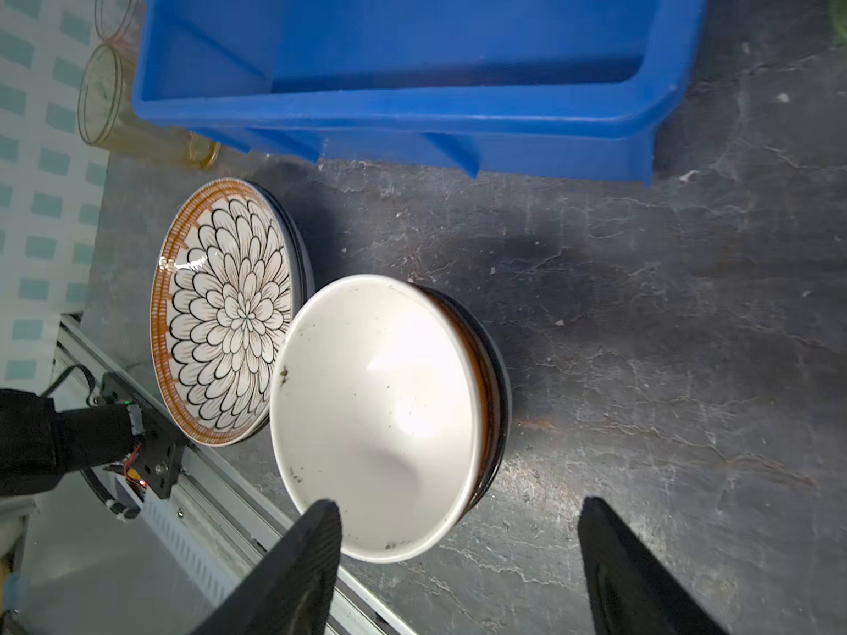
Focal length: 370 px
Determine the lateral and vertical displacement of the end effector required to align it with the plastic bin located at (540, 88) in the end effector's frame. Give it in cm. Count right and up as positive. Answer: [2.9, 9.5]
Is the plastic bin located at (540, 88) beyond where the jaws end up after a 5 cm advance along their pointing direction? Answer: Yes
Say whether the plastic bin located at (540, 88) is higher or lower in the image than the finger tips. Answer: Higher
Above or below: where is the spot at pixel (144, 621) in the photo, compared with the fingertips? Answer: Below
